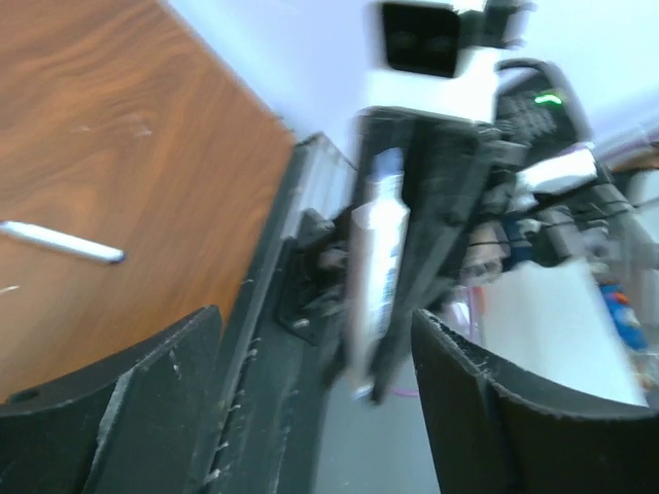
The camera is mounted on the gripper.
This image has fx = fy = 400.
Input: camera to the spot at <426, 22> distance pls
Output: 16.3 centimeters.
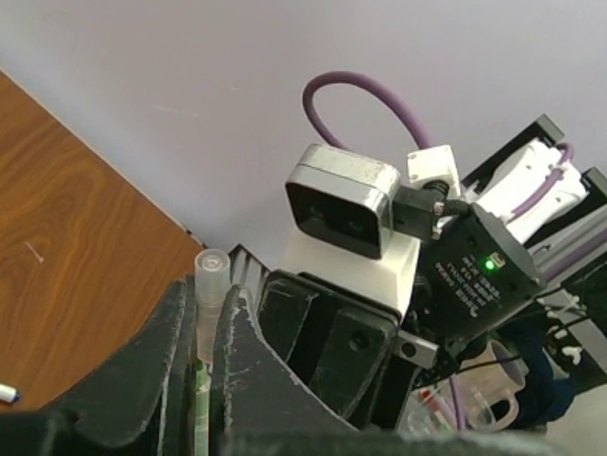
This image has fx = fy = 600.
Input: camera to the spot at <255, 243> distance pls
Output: 85.4 centimeters.
